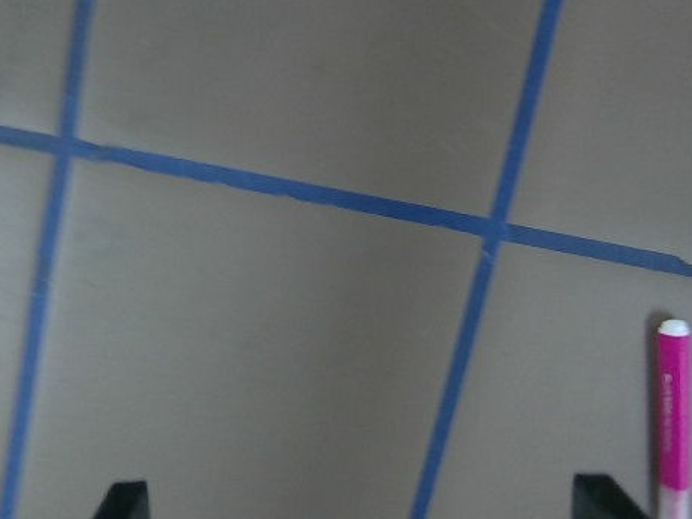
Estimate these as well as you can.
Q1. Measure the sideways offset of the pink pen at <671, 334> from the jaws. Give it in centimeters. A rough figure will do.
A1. 19 right

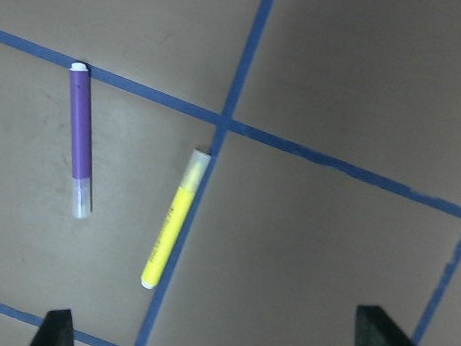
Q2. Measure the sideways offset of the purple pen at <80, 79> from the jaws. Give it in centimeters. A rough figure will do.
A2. 9 left

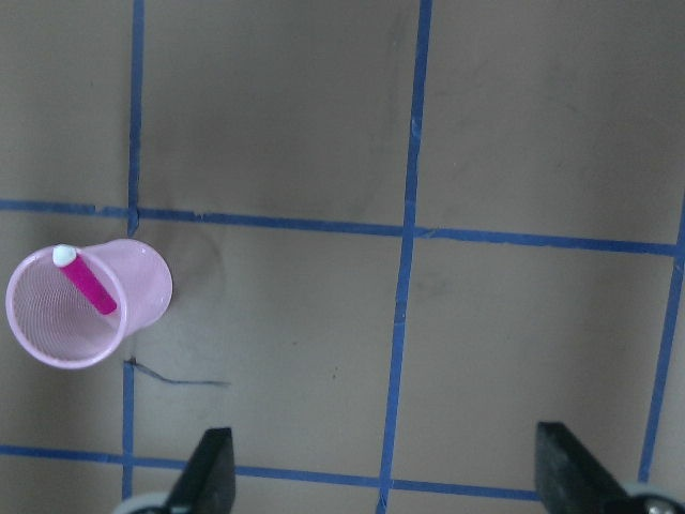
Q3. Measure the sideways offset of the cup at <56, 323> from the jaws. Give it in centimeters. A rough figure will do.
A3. 24 left

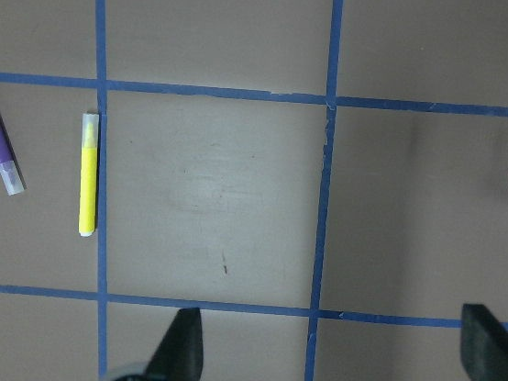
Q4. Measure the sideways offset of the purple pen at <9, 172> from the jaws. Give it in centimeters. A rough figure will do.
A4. 32 left

